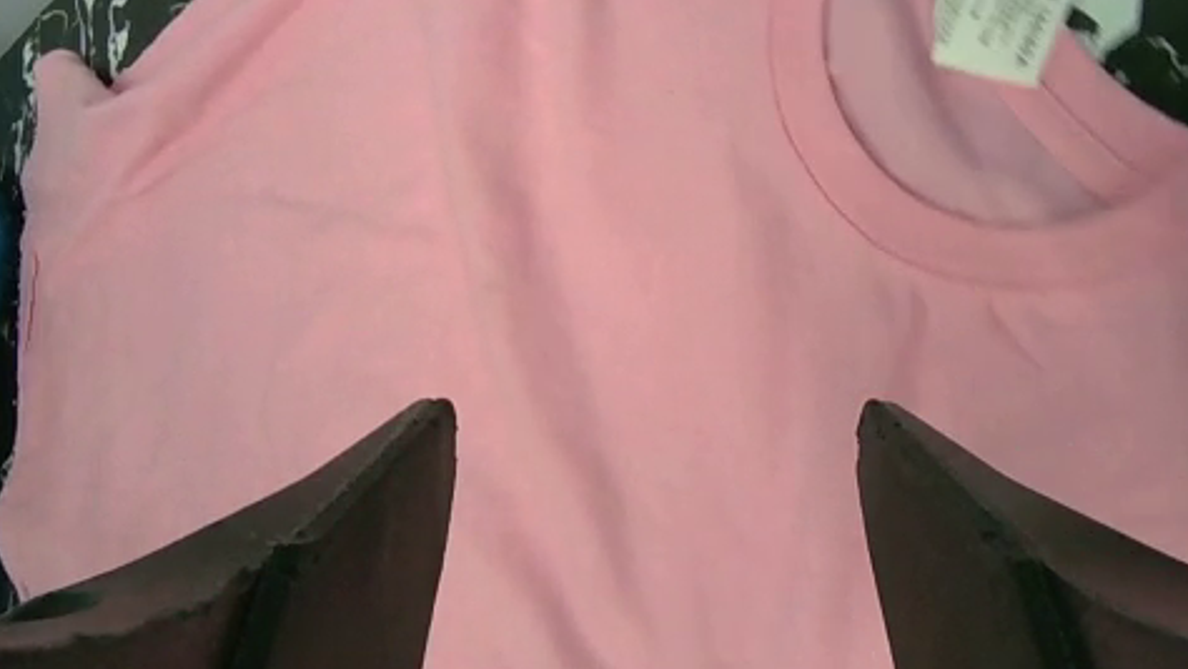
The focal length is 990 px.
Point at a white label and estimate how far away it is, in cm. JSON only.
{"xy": [996, 16], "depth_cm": 27.5}
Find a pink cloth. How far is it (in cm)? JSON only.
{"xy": [562, 129], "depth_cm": 36.3}
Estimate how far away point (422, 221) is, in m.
0.401
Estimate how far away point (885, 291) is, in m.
0.283
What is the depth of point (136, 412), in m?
0.507
